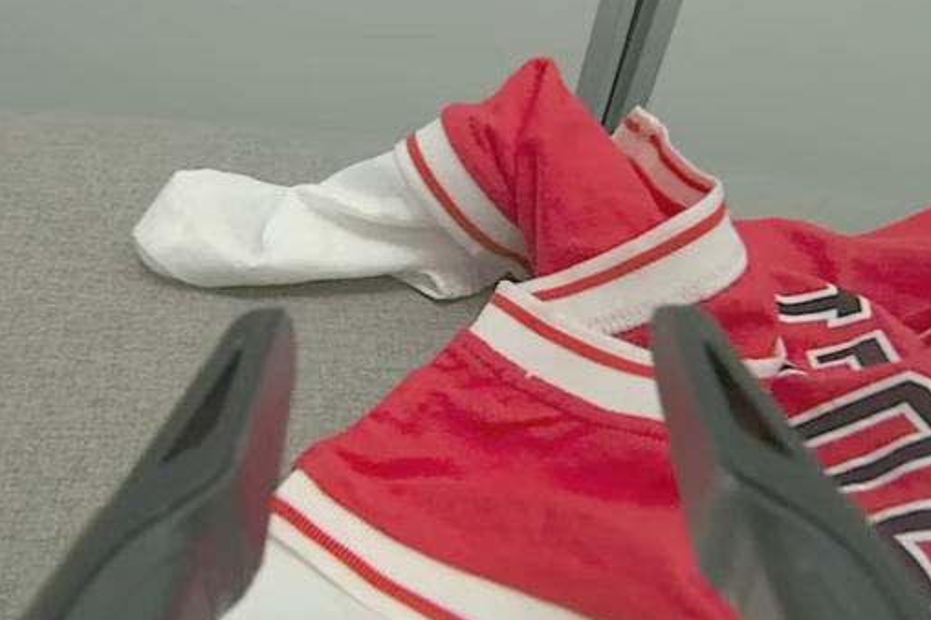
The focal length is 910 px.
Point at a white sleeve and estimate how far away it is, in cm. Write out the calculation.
Location: (230, 232)
Opposite edges: (146, 211), (444, 227)
Span in the image = √((444 − 146)² + (227 − 211)²) = 298 px
Physical span ≈ 8.7 cm
Depth = focal length × physical span ÷ span in the image = 910 × 8.7 ÷ 298 = 26.6 cm
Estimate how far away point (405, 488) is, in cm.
20.3
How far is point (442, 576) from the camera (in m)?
0.185
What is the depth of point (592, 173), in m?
0.253
